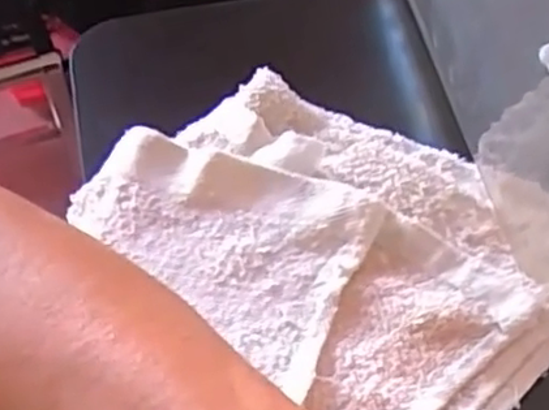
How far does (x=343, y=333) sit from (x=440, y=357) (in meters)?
0.036

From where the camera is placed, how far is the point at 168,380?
0.743 ft

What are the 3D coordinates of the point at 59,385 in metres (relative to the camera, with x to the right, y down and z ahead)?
(-0.061, 0.051, 0.235)

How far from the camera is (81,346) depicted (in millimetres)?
239

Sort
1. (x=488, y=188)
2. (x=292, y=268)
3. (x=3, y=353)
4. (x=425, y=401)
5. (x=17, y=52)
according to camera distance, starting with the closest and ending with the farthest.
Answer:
1. (x=3, y=353)
2. (x=425, y=401)
3. (x=292, y=268)
4. (x=488, y=188)
5. (x=17, y=52)

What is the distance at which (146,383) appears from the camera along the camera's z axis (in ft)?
0.745

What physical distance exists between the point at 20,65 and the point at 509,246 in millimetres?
884

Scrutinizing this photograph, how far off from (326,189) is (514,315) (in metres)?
0.089

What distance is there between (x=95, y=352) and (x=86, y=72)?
0.801 ft

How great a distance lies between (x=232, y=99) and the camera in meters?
0.369

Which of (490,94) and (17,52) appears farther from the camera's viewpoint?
(17,52)

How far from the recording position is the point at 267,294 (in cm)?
31.0

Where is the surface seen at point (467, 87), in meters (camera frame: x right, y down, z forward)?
(0.083, -0.050, 0.349)

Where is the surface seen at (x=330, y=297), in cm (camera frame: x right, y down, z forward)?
(2.1, 3.5, 30.8)

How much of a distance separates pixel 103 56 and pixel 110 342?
0.792 ft

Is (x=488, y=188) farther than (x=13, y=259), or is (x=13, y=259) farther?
(x=488, y=188)

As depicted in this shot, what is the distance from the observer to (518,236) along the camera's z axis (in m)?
0.333

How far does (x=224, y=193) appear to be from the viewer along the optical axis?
33.4 centimetres

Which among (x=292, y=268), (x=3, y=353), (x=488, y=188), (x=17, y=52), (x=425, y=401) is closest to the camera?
(x=3, y=353)

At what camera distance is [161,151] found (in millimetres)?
348

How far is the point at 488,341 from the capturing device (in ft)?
0.985

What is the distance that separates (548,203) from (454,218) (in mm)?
50

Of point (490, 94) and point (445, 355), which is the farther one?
point (490, 94)
